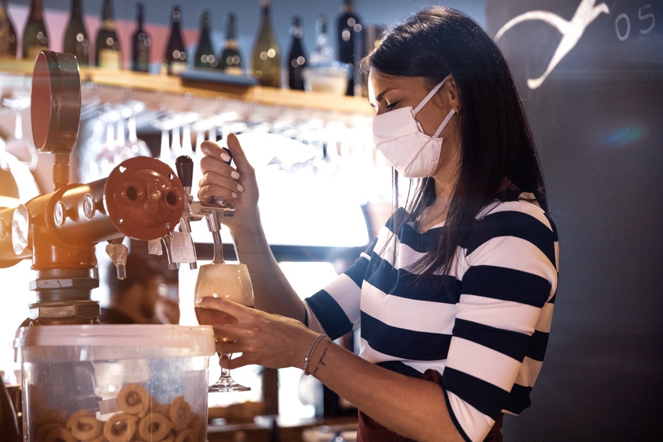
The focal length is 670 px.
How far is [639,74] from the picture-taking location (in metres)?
1.27

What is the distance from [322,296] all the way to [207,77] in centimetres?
148

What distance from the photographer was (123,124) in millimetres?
2814

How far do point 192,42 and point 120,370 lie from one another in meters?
3.34

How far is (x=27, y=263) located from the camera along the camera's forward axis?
8.66ft

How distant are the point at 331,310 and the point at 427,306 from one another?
0.32 m

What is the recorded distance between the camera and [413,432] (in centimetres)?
100

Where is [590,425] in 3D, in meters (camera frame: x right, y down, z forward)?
(0.53, 0.42, 1.38)

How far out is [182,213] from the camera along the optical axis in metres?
0.72

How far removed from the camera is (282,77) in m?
3.89

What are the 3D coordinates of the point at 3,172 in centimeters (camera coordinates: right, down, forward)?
(-114, -17, 234)

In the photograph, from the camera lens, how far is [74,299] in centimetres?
84

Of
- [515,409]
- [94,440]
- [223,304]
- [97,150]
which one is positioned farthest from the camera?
[97,150]

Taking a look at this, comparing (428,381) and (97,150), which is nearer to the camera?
(428,381)

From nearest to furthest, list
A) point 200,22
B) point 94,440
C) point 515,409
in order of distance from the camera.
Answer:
point 94,440
point 515,409
point 200,22

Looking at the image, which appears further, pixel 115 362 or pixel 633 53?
pixel 633 53

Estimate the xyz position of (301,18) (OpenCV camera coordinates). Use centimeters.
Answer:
(-16, -108, 357)

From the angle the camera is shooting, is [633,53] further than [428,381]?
Yes

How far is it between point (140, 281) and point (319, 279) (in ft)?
4.55

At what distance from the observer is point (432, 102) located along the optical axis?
125cm

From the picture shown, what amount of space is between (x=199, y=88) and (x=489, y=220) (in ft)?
5.87

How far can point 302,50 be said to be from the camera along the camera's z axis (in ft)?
11.3

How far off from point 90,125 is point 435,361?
2367mm
